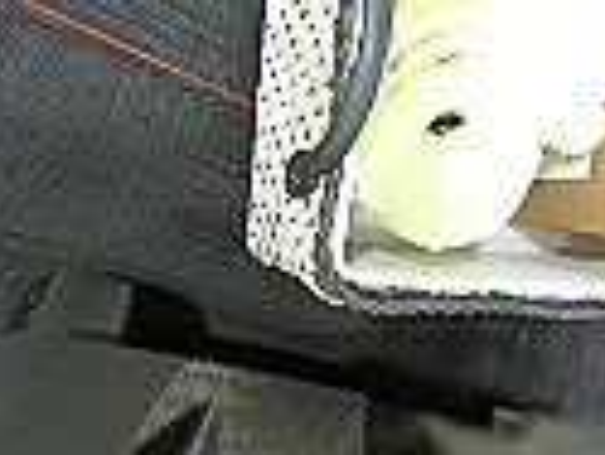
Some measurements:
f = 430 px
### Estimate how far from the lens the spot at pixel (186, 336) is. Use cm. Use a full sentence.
The camera is separated from the spot at pixel (186, 336) by 38.9 cm.

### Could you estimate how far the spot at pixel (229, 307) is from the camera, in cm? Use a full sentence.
From the lens, the spot at pixel (229, 307) is about 40.2 cm away.

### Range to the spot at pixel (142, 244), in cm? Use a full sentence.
The spot at pixel (142, 244) appears at a camera distance of 36.6 cm.

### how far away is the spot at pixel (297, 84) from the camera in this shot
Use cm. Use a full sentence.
Along the camera's viewing axis, the spot at pixel (297, 84) is 30.8 cm out.

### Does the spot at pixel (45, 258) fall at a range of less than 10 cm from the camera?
No.

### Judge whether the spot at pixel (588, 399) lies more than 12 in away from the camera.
Yes.

